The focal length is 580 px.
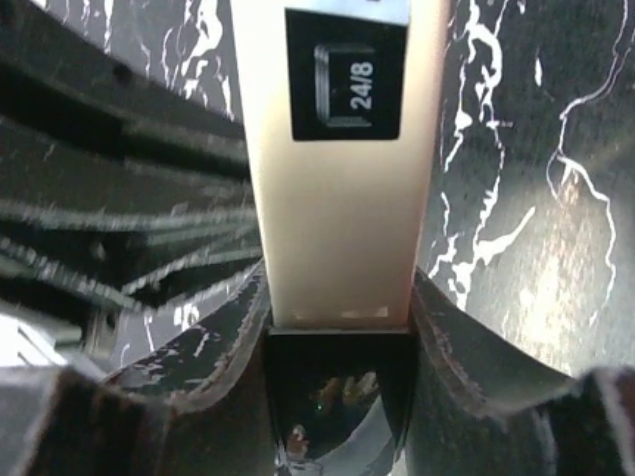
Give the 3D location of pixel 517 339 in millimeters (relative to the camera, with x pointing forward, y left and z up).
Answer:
(252, -88, -45)

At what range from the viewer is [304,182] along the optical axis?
0.09 meters

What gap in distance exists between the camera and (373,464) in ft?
0.40

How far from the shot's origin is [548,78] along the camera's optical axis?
0.23m

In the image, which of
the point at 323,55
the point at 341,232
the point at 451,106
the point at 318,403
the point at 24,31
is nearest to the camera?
the point at 323,55

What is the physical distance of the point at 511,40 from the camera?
0.23m

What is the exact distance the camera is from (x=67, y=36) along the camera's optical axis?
0.15 m

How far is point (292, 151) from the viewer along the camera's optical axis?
81mm

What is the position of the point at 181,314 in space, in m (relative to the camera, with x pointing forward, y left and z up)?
(0.431, 0.098, -0.055)

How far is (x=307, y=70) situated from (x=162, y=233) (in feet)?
0.38

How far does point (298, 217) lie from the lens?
9.0cm

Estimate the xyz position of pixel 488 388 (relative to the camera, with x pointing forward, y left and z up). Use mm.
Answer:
(70, -21, -18)

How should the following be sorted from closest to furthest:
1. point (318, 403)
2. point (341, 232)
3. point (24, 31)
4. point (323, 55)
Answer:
point (323, 55) < point (341, 232) < point (318, 403) < point (24, 31)

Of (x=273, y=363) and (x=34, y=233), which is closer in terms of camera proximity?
(x=273, y=363)

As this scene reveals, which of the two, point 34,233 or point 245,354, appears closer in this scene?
point 245,354

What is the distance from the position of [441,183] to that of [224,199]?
0.437 feet

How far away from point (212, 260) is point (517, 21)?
15.6 centimetres

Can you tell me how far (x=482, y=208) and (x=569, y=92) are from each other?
6.2cm

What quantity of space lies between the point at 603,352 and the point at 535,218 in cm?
6.0

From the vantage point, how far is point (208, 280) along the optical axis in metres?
0.20

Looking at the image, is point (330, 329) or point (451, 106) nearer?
point (330, 329)

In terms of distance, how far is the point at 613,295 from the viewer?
0.22 meters

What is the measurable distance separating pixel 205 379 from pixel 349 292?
0.109 feet
